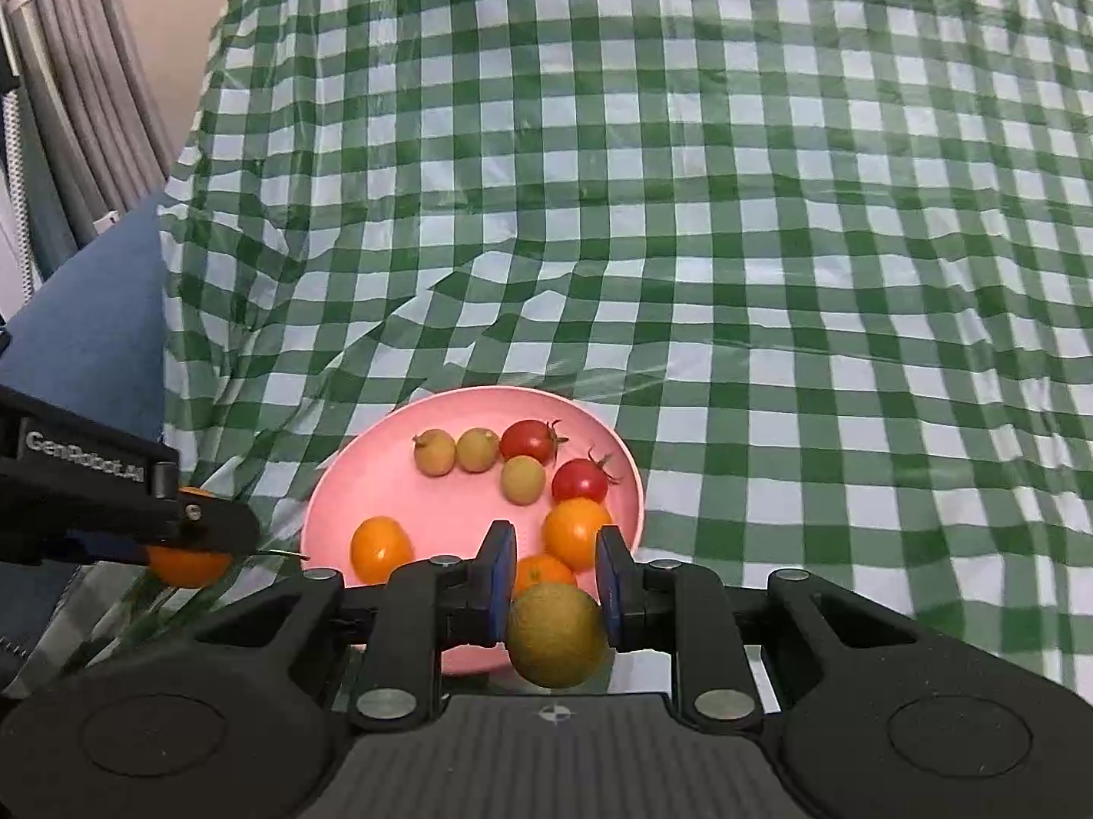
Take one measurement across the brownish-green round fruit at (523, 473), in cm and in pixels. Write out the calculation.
True size ≈ 2.9 cm
Opposite edges: (523, 456), (523, 505)
Apparent size = 505 − 456 = 49 px
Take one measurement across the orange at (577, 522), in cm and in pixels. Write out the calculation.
True size ≈ 3.5 cm
Opposite edges: (561, 560), (588, 499)
Apparent size = √((588 − 561)² + (560 − 499)²) = 67 px
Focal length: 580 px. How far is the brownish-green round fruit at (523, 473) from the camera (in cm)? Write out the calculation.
Distance from the camera = focal length × true size / apparent size = 580 × 2.9 / 49 = 34.3 cm
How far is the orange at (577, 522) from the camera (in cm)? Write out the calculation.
Distance from the camera = focal length × true size / apparent size = 580 × 3.5 / 67 = 30.3 cm
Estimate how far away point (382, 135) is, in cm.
52.1
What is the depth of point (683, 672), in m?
0.065
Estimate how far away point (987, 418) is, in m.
0.325
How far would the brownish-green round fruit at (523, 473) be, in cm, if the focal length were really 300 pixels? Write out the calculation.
Distance from the camera = focal length × true size / apparent size = 300 × 2.9 / 49 = 17.8 cm
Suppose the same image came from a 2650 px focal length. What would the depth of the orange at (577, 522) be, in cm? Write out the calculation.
Distance from the camera = focal length × true size / apparent size = 2650 × 3.5 / 67 = 138.4 cm
